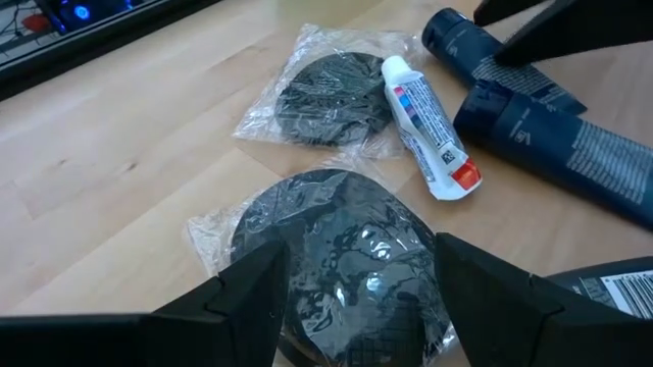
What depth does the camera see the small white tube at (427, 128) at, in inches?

6.0 in

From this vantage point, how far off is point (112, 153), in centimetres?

19.8 cm

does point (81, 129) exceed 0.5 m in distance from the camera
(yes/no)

no

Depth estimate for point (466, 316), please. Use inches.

3.3 in

